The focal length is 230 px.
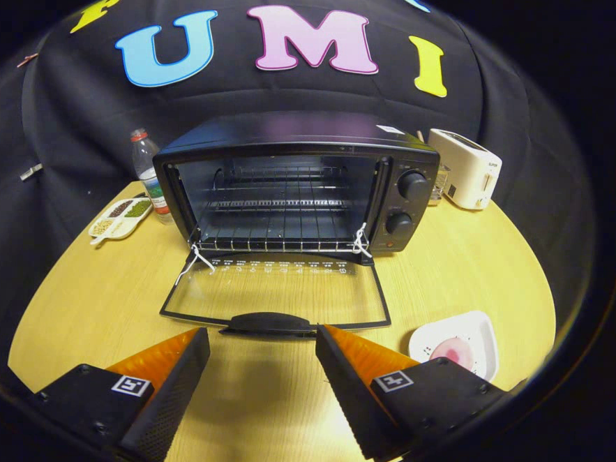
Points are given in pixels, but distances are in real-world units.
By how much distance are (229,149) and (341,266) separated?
25.2 cm

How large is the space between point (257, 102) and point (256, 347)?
0.650m

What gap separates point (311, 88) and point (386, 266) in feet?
1.819

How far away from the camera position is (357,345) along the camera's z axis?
0.386ft

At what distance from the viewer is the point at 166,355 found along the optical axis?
0.282 feet

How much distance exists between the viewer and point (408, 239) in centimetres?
30.7

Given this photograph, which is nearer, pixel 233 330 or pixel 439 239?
pixel 233 330

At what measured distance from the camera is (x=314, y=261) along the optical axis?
360 mm

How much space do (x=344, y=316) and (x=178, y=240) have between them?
0.352 metres

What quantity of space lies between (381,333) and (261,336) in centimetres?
15.6

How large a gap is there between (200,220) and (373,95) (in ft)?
2.064

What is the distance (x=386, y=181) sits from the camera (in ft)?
0.803

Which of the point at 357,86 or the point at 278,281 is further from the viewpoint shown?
the point at 357,86

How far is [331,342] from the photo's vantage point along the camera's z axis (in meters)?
0.125

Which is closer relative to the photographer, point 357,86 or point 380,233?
point 380,233

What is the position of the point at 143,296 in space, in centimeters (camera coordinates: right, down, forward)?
(-26.8, 13.1, 28.6)

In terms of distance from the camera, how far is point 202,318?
26.0cm

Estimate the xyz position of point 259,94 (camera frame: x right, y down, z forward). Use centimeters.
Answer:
(-11.1, -43.7, 50.5)

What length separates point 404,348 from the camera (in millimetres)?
231

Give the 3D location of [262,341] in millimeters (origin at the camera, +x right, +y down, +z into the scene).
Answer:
(-51, 162, 250)

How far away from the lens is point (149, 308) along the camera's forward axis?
0.270 metres
